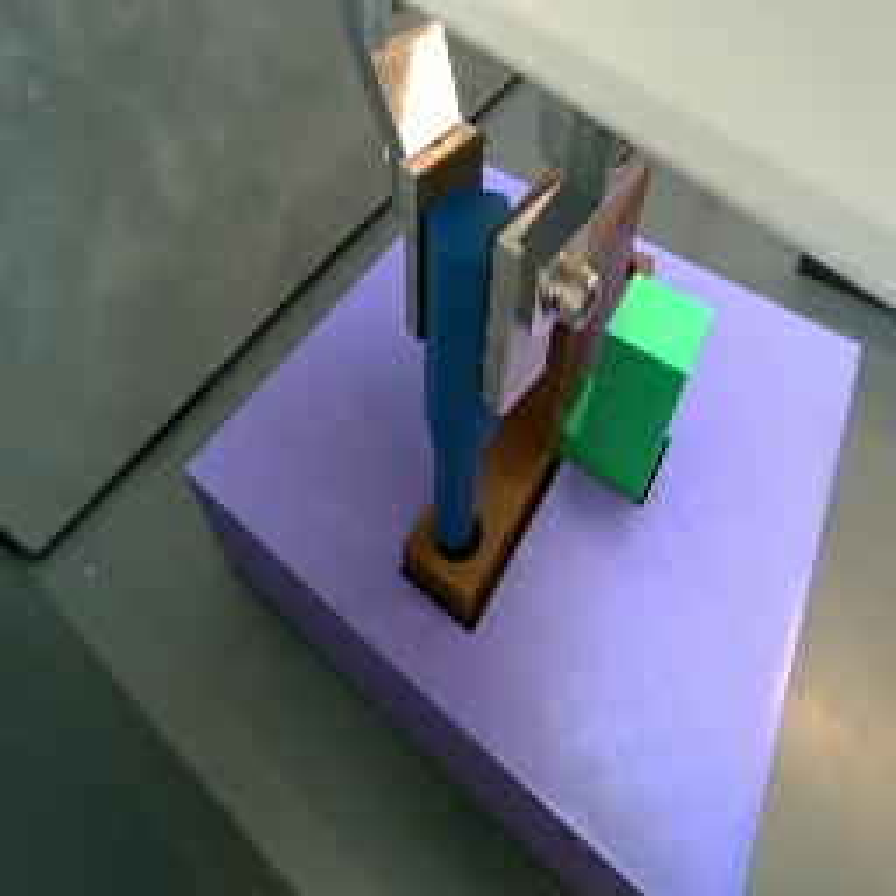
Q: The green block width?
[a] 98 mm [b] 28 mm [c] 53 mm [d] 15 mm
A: b
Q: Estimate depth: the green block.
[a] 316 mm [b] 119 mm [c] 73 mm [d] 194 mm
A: d
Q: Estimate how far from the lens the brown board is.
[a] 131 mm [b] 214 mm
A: b
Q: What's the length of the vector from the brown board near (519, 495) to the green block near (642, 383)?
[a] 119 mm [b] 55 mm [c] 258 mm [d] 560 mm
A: b
